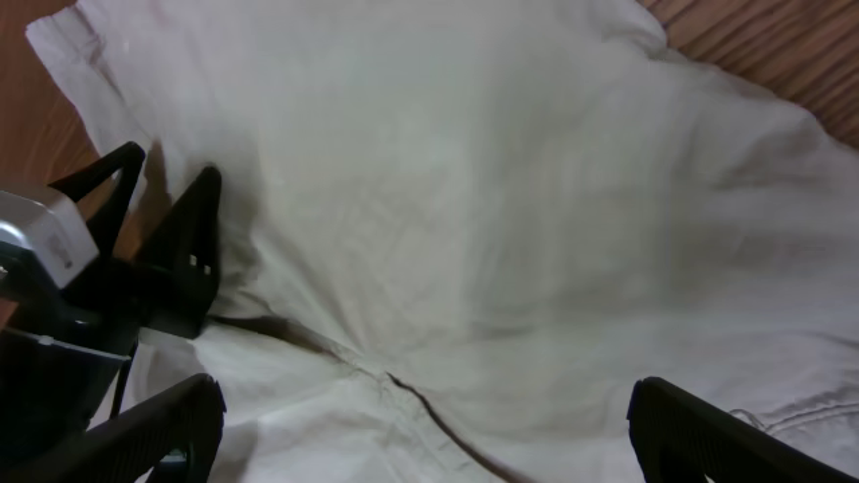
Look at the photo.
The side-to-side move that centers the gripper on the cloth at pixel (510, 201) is 4.3 cm to the right.
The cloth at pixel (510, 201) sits 22.8 cm from the camera.
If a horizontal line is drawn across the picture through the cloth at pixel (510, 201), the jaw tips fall below it.
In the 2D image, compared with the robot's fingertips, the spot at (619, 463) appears lower.
